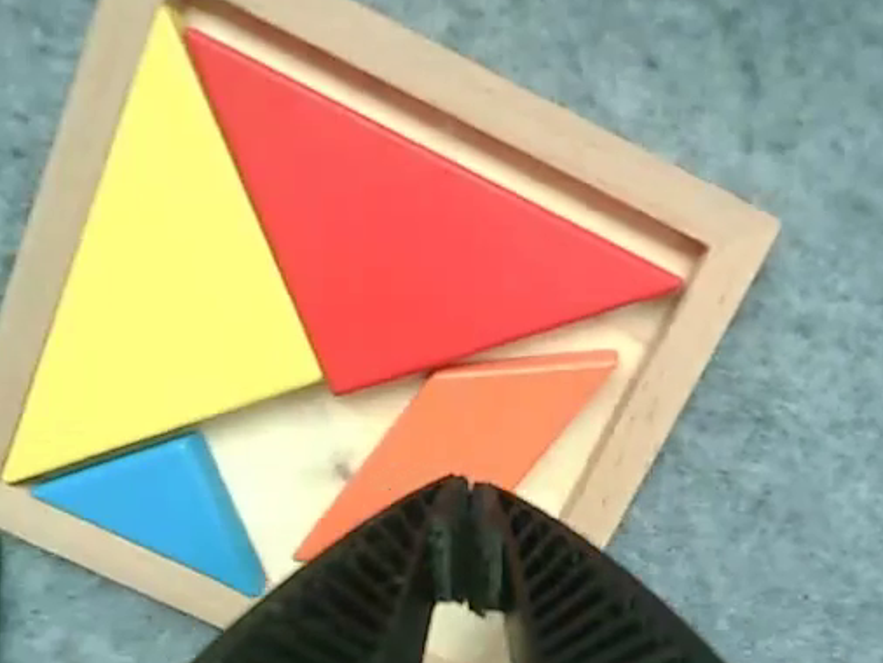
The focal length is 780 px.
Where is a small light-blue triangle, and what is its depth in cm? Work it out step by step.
Position in the image: (163, 498)
Endpoints: (143, 546), (195, 433)
Size in pixels = sqrt((195 - 143)**2 + (546 - 433)**2) = 124 px
Actual size ~ 2.4 cm
Distance = focal length * actual size / size in pixels = 780 * 2.4 / 124 = 15.1 cm
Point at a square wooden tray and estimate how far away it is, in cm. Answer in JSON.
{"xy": [739, 273], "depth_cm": 13.9}
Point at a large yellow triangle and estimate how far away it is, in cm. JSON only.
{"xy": [163, 316], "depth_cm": 14.3}
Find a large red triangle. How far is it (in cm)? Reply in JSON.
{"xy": [398, 246], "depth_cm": 13.8}
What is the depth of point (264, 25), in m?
0.132
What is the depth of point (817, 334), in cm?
14.9
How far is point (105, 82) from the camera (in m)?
0.134
